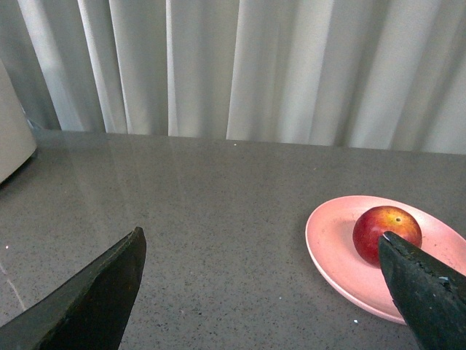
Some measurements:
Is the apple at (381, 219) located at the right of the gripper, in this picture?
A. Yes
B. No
A. Yes

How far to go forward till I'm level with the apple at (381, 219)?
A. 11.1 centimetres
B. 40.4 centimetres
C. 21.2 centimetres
C. 21.2 centimetres

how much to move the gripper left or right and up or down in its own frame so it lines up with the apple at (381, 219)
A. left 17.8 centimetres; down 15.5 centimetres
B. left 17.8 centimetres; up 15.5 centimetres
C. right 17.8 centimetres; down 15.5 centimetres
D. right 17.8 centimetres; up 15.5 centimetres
C. right 17.8 centimetres; down 15.5 centimetres

